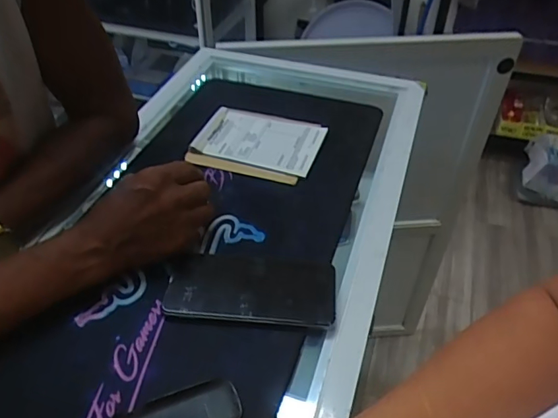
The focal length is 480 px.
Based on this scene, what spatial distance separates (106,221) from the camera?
0.47 meters

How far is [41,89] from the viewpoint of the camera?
22.38 inches

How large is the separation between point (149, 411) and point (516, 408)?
0.925ft

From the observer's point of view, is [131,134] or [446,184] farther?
[446,184]

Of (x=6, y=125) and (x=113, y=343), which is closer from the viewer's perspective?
(x=113, y=343)

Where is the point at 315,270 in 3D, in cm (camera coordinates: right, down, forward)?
(3.9, 6.5, 50.6)

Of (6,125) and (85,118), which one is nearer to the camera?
(6,125)

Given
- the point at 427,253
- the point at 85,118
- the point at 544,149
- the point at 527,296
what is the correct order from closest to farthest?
the point at 527,296, the point at 85,118, the point at 427,253, the point at 544,149

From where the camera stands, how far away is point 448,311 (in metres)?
1.78

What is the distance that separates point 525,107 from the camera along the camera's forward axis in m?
2.28

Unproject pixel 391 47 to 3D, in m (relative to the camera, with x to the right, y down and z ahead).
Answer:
(0.228, -0.329, 0.972)

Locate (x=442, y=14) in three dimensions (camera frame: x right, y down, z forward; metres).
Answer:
(0.724, -0.858, 2.114)

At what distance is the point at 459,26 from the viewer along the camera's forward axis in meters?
2.38

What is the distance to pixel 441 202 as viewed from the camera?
4.061ft

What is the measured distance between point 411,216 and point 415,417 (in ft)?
3.24

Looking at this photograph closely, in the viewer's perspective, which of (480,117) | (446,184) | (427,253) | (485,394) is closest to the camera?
(485,394)

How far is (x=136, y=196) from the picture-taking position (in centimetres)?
47.4

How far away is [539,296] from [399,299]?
116.5 cm

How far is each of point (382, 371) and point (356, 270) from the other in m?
1.16

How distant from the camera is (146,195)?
1.554 feet

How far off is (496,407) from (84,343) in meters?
0.36

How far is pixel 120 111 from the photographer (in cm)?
63.5

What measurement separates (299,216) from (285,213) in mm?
18
